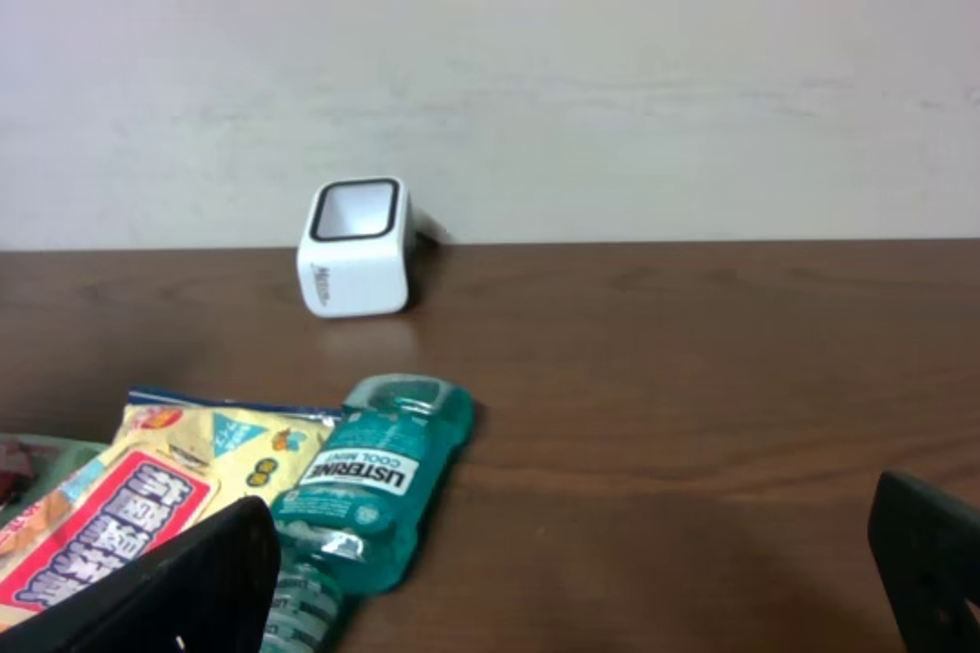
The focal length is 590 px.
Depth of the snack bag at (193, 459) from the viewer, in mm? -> 308 mm
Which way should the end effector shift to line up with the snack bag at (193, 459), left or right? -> left
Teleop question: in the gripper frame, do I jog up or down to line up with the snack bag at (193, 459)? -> down
